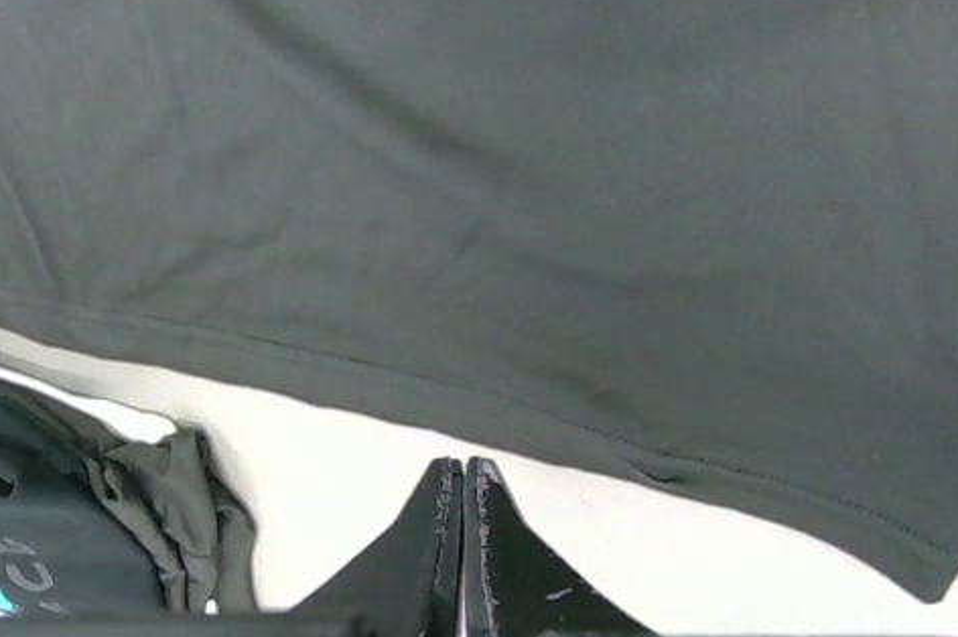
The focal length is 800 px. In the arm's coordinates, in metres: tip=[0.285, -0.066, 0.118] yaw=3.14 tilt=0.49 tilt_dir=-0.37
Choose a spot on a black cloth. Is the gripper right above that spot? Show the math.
Black cloth: at (695, 195)
Where the gripper would land: (633, 234)
Offset right in the image ≈ 0.015 m
Offset up in the image ≈ 0.015 m
Image right, in the arm's axes = (cos(yaw), sin(yaw)) = (cos(3.14), sin(3.14)) = (-1.000, 0.002)
Image up, in the arm's axes = (-sin(yaw), cos(yaw)) = (-0.002, -1.000)
Move = offset right × image right + offset up × image up = 0.015 × (-1.000, 0.002) + 0.015 × (-0.002, -1.000) = (-0.015, -0.015) m
Target = tip + move = (0.285, -0.066) + (-0.015, -0.015) = (0.270, -0.081) m
Distance to move = √((-0.015)² + (-0.015)²) = 0.021 m
Lined up (within 0.02 m)? 0.021 ≥ 0.02, so no
